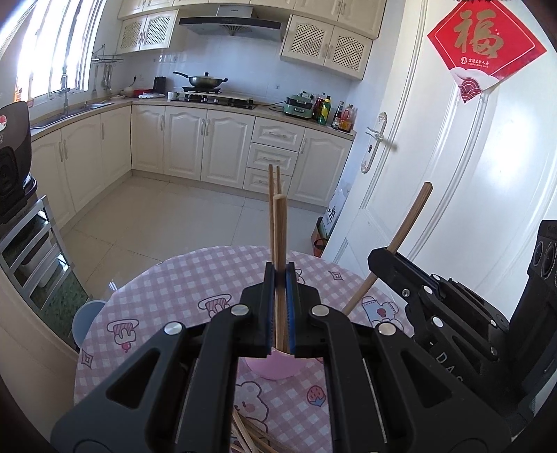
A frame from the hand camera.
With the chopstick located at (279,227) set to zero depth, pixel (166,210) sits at 140cm.
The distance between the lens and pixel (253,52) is 164cm.
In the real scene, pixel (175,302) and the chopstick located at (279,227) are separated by 26cm, point to point.
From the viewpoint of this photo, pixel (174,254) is 120cm away.
